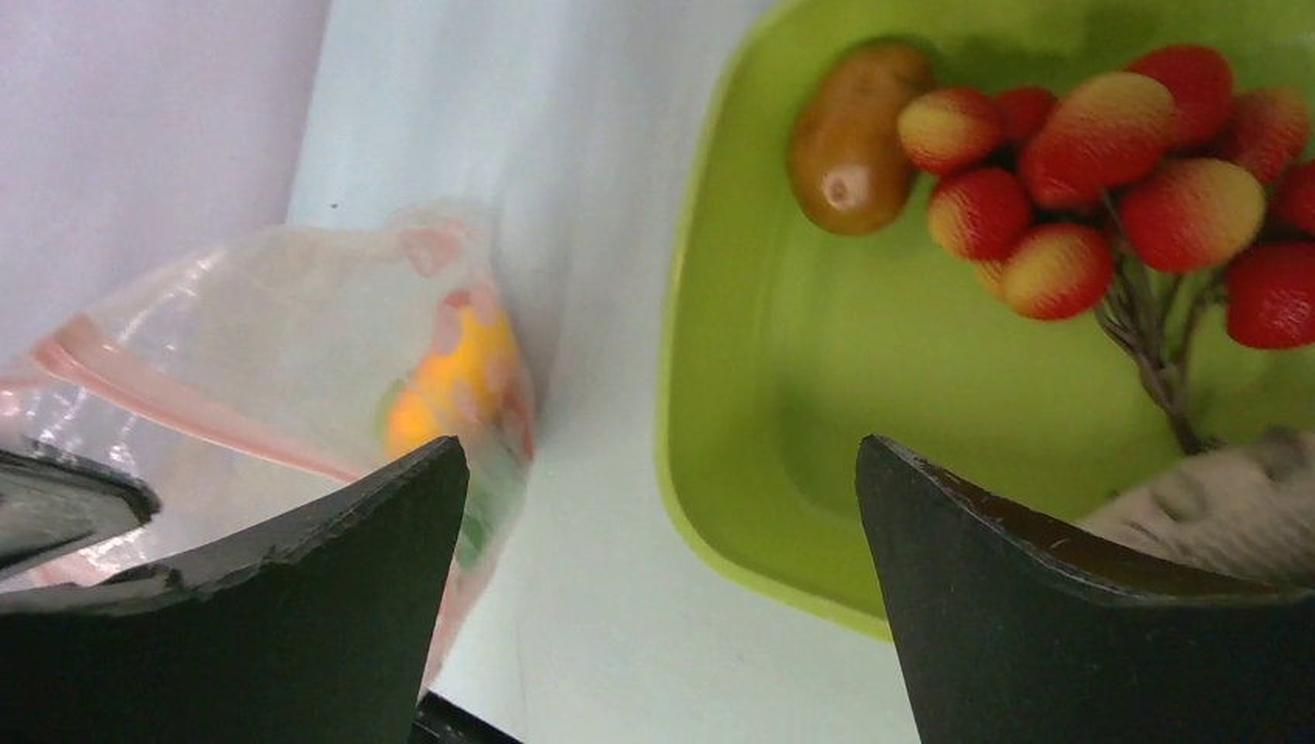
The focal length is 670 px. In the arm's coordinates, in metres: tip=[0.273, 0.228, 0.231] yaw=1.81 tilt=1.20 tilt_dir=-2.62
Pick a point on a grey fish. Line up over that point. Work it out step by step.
Grey fish: pixel (1216, 515)
Going straight down, the gripper lands at: (915, 490)
Offset right in the picture ≈ 0.110 m
Offset up in the picture ≈ -0.013 m
Picture right, in the arm's axes = (cos(yaw), sin(yaw)) = (cos(1.81), sin(1.81)) = (-0.237, 0.972)
Picture up, in the arm's axes = (-sin(yaw), cos(yaw)) = (-0.972, -0.237)
Move = offset right × picture right + offset up × picture up = 0.110 × (-0.237, 0.972) + (-0.013) × (-0.972, -0.237) = (-0.013, 0.110) m
Target = tip + move = (0.273, 0.228) + (-0.013, 0.110) = (0.260, 0.338) m
Distance to move = √((-0.013)² + 0.110²) = 0.111 m
Lined up before moving (within 0.02 m)? 0.111 ≥ 0.02, so no
